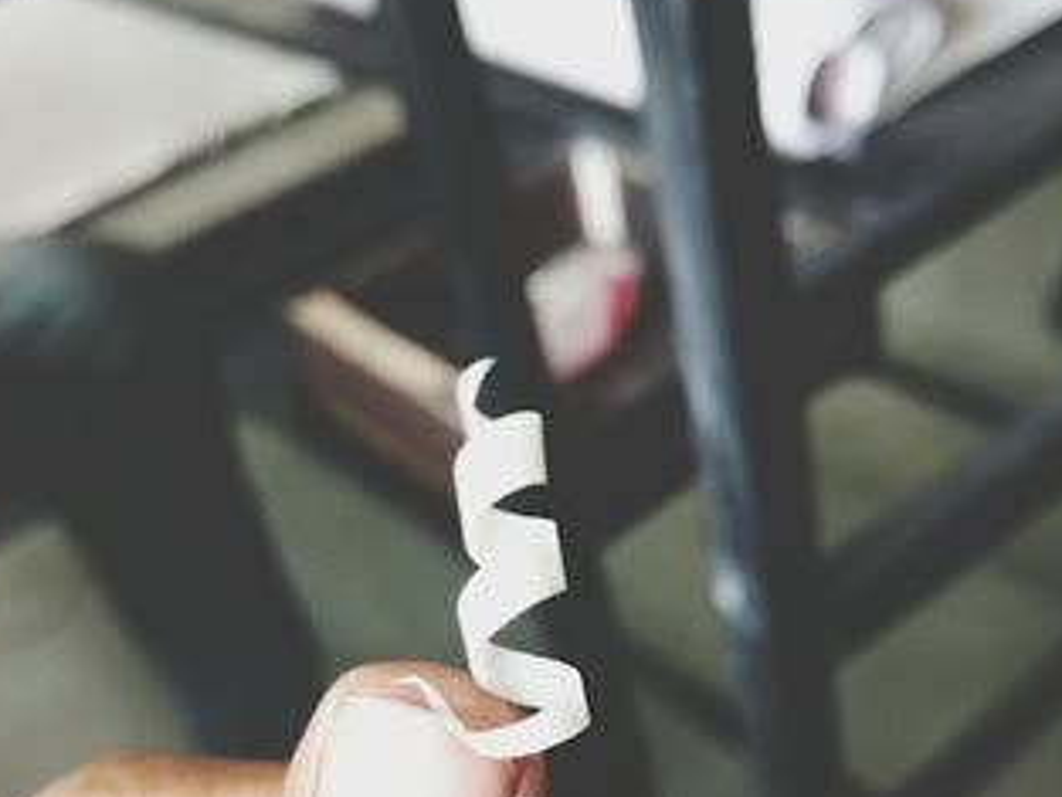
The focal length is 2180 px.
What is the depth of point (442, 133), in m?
0.204
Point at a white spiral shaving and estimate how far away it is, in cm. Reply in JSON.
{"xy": [507, 581], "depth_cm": 14.7}
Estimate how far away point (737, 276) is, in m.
0.199
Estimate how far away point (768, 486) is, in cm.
21.1
